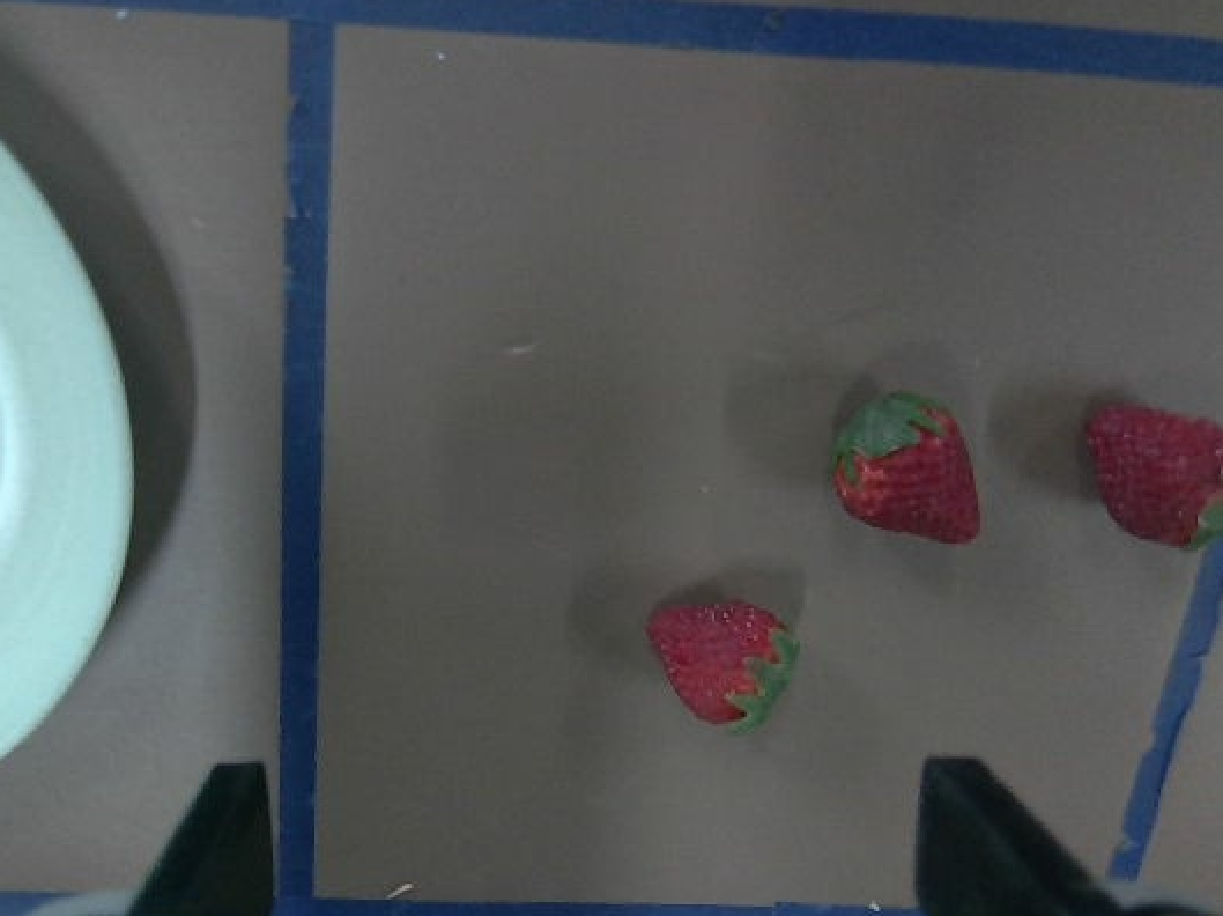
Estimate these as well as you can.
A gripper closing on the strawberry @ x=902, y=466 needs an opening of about 2.9 cm.
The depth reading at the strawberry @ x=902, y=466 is 24.1 cm.
